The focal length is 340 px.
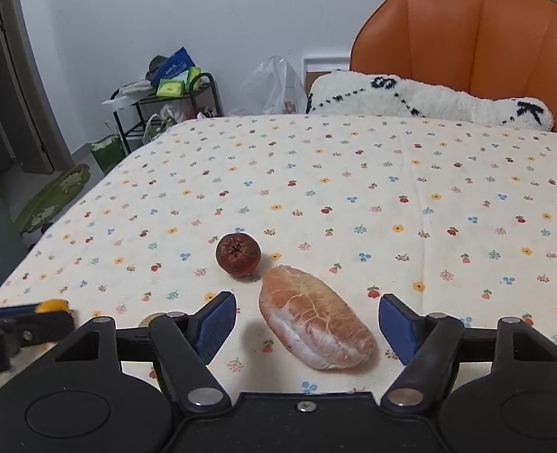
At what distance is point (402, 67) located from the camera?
0.60 meters

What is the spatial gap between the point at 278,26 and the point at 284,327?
1.61 m

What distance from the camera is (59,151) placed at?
2.22 metres

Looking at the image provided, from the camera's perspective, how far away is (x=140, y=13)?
154.9cm

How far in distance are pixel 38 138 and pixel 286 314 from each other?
9.609 feet

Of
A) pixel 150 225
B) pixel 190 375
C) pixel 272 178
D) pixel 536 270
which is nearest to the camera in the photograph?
pixel 190 375

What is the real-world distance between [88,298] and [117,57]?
2128 mm

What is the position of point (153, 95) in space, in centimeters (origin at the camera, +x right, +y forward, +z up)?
(-69.1, 167.1, 70.1)

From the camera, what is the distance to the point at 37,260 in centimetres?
25.2

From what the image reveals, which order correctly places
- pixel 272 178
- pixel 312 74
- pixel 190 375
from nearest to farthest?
pixel 190 375 < pixel 272 178 < pixel 312 74

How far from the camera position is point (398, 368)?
14.1 cm

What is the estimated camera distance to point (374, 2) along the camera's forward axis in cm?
120.1

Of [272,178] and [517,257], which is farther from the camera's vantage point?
[272,178]

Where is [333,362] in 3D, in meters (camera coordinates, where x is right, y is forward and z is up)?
(0.023, 0.140, -0.060)

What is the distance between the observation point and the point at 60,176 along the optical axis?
2228 mm

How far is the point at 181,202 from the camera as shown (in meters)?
0.28

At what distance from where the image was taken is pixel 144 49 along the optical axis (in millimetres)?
1703

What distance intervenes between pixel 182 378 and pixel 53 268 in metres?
0.24

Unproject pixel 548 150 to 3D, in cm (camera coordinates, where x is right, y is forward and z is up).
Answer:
(26.6, 25.3, 7.4)

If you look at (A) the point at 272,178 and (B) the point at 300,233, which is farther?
(A) the point at 272,178

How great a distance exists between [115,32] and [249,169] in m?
2.04

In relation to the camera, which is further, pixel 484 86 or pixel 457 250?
pixel 484 86

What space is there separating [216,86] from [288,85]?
20.85 inches
